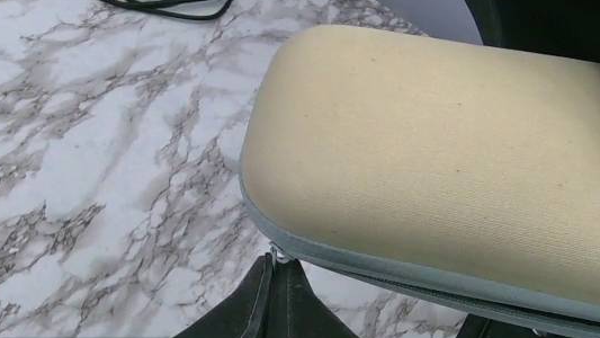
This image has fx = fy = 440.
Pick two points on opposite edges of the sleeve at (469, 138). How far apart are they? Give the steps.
Real size ≈ 7.1 cm
Edge pixels: (438, 301), (487, 48)
Size in the image = sqrt((487 - 438)^2 + (301 - 48)^2) = 258 px
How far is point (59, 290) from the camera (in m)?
0.410
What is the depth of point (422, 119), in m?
0.108
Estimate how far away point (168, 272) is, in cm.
44.0
